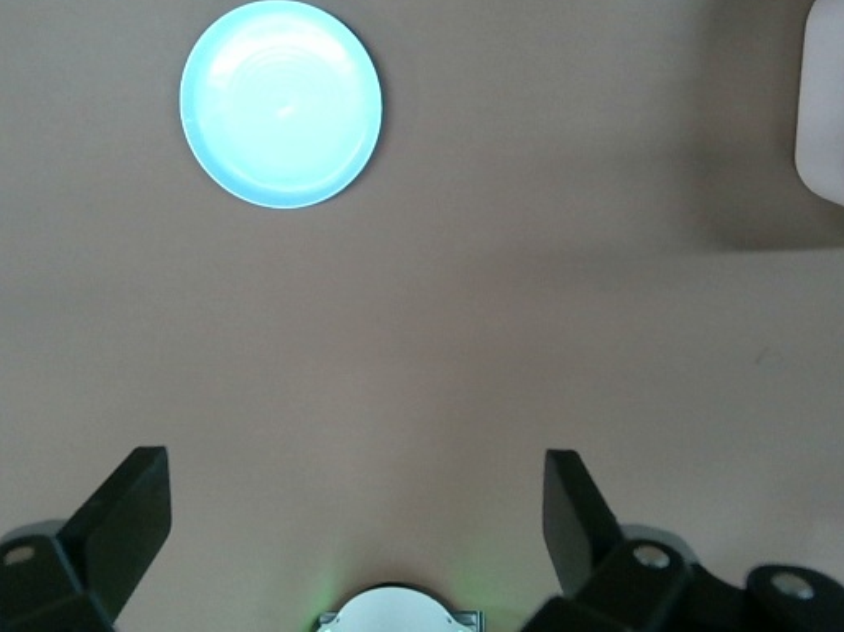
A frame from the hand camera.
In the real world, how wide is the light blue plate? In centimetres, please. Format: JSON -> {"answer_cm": 18.1}
